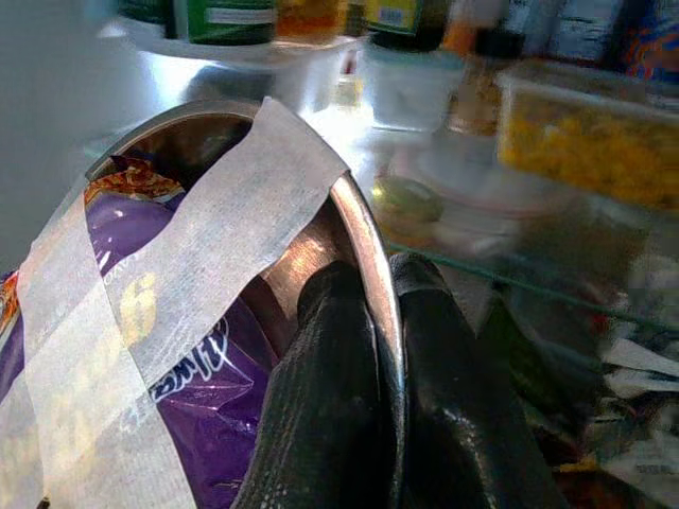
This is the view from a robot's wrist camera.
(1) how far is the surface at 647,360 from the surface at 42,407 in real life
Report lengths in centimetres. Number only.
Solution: 31.8
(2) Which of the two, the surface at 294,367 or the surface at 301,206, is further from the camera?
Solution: surface at 301,206
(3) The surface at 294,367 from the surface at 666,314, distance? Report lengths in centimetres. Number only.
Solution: 32.5
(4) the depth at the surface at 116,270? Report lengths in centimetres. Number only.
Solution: 11.7
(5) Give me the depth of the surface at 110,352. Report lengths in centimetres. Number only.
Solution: 10.8
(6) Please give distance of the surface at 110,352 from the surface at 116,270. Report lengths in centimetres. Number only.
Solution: 2.2
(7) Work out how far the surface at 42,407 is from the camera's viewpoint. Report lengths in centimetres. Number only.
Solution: 11.5
